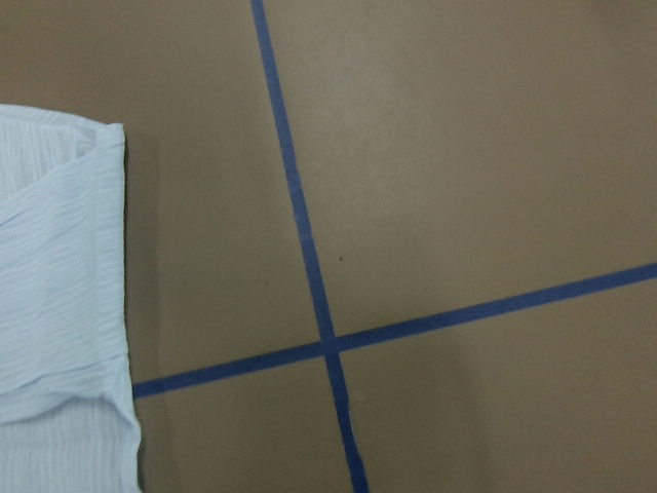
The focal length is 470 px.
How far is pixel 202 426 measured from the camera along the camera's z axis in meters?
0.307

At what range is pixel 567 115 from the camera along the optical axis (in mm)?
351

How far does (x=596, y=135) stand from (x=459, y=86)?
0.347ft

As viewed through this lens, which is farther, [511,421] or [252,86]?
[252,86]

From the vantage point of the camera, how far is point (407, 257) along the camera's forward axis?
0.330 meters

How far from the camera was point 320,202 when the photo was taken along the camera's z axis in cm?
34.4

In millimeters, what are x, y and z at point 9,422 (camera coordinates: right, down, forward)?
(-211, 117, 311)

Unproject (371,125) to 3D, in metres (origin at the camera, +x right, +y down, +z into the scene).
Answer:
(0.031, -0.090, 0.358)

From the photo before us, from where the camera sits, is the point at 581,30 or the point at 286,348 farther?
the point at 581,30

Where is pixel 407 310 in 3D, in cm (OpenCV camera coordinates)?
(5.2, 4.4, 32.0)

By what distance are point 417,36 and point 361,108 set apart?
77mm

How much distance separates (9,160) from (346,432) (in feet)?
1.061

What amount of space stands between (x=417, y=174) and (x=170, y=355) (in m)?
0.214

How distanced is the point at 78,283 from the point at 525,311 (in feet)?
0.994

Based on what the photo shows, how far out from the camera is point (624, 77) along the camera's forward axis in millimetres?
357

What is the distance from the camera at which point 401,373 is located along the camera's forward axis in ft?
1.016

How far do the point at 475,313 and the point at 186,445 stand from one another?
0.679 feet

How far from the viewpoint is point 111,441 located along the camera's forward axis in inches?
12.01

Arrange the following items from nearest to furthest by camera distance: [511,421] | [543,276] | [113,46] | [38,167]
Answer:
1. [511,421]
2. [543,276]
3. [38,167]
4. [113,46]

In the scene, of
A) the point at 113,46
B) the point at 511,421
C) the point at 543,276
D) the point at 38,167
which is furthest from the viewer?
the point at 113,46

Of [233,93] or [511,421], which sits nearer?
[511,421]

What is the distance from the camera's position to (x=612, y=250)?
323mm

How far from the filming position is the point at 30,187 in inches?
14.07
